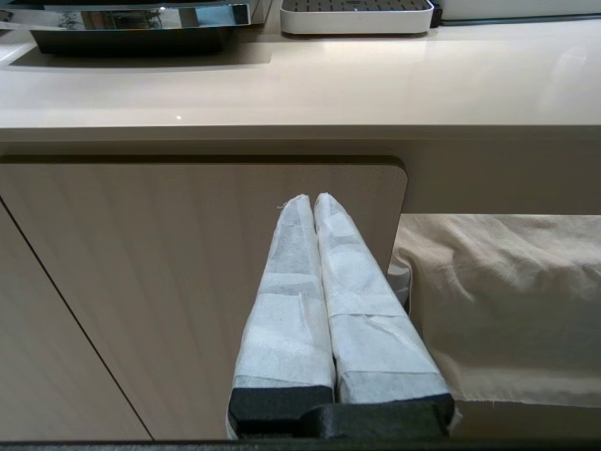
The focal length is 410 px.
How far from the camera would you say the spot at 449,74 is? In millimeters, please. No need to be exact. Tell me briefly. About 430 mm from the camera.
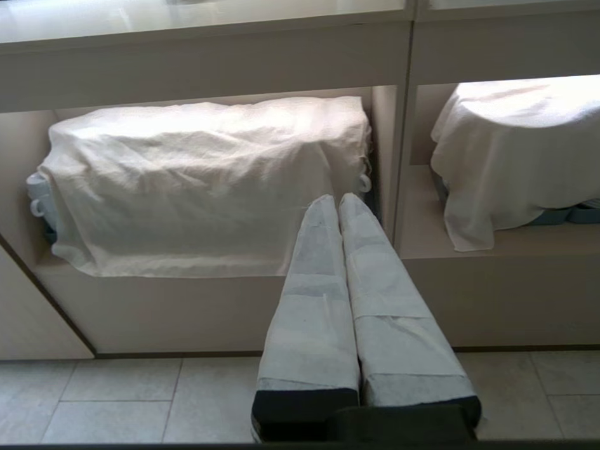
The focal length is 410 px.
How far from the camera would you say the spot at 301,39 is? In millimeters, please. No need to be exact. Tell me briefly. About 572 mm from the camera.
